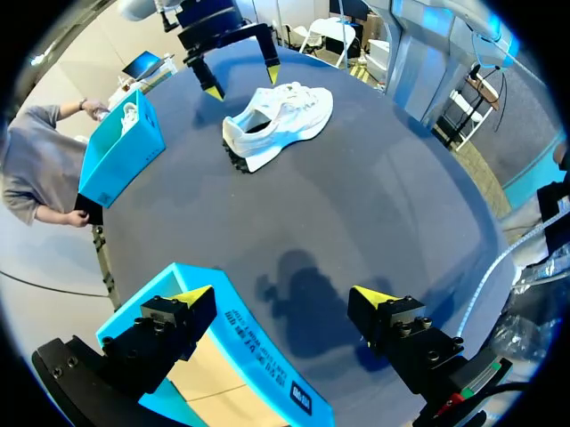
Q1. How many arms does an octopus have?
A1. Eight arms

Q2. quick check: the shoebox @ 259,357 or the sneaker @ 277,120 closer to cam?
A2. the shoebox

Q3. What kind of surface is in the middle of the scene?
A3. It is a smooth, dark grey tabletop.

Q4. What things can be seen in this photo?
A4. There is a white sneaker, two bright blue boxes, black grippers with yellow tips, a person, a laptop and some chairs.

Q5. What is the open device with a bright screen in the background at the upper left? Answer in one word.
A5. Laptop

